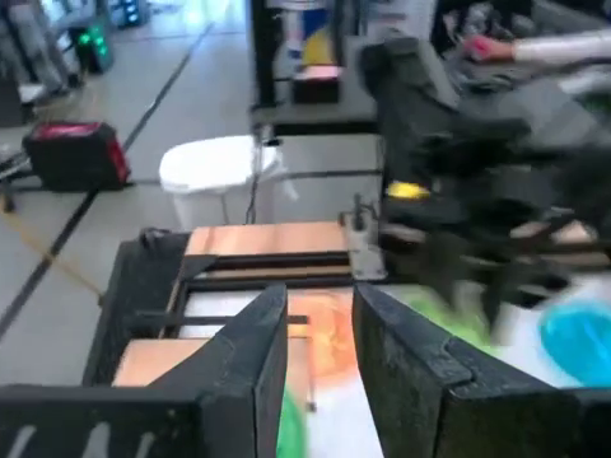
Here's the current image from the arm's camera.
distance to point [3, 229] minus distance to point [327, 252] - 149.3 cm
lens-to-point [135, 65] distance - 385.4 cm
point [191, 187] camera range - 129.2 cm
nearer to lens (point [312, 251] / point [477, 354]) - point [477, 354]
